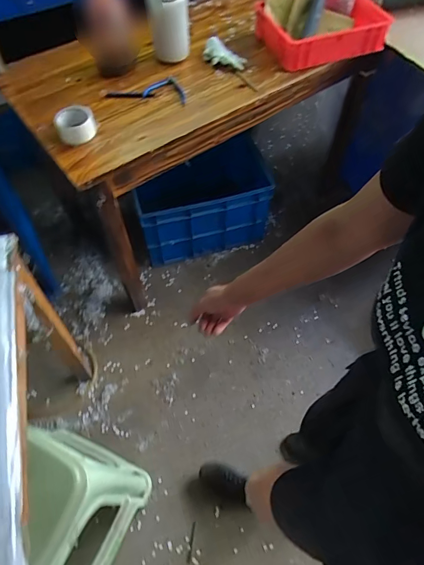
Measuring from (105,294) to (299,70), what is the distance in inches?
42.33

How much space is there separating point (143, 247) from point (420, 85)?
4.022ft

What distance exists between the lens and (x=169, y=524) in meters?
1.169

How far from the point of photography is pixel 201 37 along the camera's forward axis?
4.030 feet

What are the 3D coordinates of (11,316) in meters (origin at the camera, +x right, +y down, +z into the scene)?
(-0.361, 0.061, 0.692)

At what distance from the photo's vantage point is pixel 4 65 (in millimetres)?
1129

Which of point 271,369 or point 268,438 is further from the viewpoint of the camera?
point 271,369

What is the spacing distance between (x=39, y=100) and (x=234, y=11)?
0.745 meters

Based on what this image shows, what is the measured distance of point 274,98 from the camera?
3.743 feet

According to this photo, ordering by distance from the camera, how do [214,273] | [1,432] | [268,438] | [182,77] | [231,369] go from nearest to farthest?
[1,432]
[182,77]
[268,438]
[231,369]
[214,273]

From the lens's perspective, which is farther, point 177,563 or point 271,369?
point 271,369

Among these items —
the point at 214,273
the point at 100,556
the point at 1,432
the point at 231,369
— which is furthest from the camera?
the point at 214,273

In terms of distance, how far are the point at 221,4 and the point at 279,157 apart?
0.970 m

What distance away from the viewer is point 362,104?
1401 mm

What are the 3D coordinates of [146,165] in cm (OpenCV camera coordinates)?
(-17.1, -30.6, 100.3)

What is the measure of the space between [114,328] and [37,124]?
2.595ft

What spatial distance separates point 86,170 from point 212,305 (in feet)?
1.605

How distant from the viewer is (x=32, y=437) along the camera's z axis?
909 millimetres

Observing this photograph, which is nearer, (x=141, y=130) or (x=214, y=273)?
(x=141, y=130)

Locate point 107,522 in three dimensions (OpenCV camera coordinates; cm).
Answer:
(-31.6, 72.2, 115.6)

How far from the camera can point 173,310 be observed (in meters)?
1.563

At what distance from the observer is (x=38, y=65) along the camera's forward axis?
1.143 meters

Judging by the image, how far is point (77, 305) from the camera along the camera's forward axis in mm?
1571
